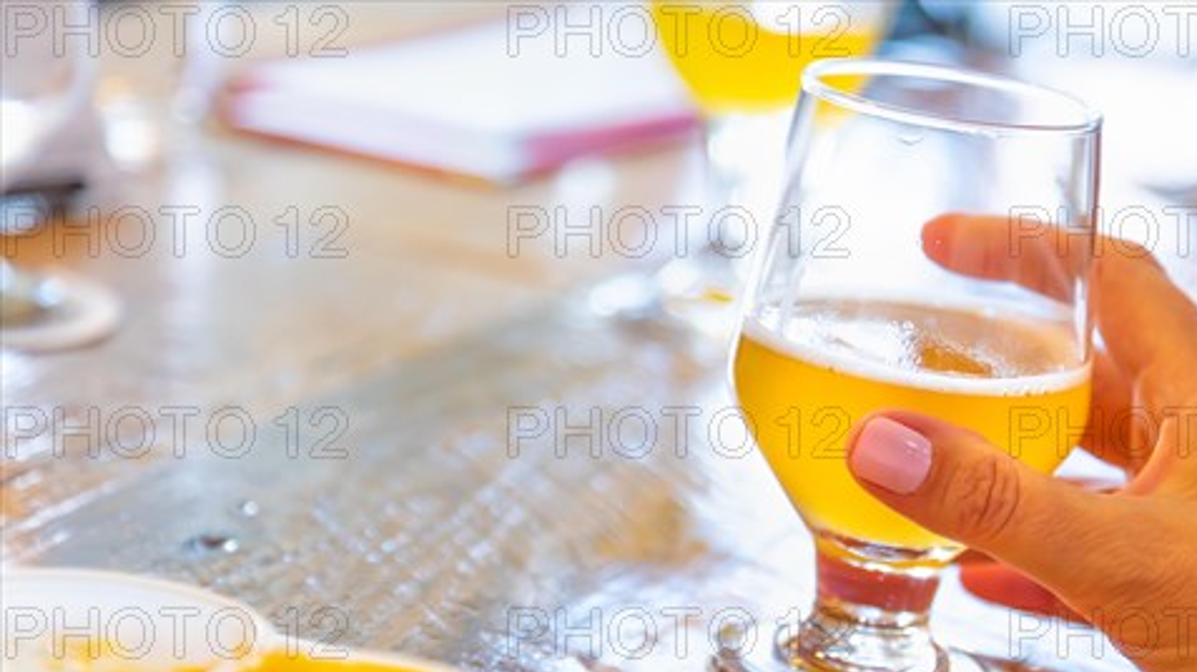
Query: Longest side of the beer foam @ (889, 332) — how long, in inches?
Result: My estimate is 2.6in.
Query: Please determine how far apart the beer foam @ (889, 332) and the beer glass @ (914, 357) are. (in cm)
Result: Best guess: 1.0cm.
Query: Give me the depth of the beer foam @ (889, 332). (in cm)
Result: 65.7cm from the camera.
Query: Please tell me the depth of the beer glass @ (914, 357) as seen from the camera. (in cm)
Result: 65.0cm.
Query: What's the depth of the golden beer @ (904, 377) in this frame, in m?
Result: It's roughly 0.645m from the lens.
